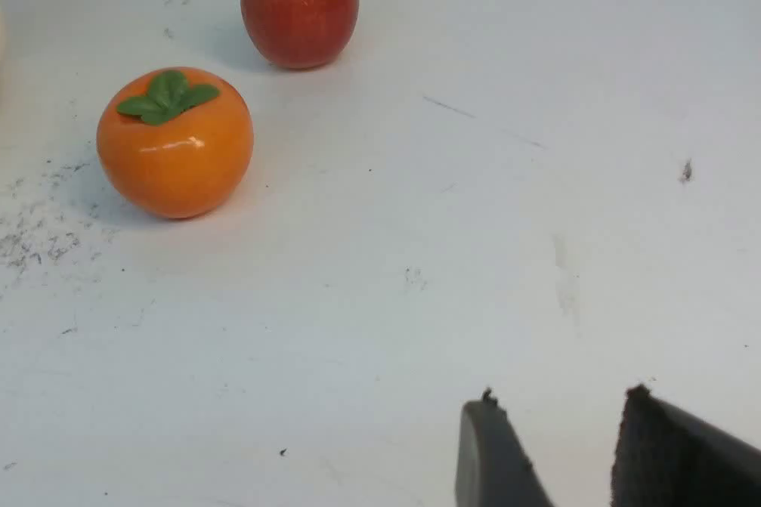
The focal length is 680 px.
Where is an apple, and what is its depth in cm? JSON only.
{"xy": [298, 29], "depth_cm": 44.3}
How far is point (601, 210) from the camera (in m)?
0.332
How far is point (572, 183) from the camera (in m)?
0.350
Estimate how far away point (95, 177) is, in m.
0.420
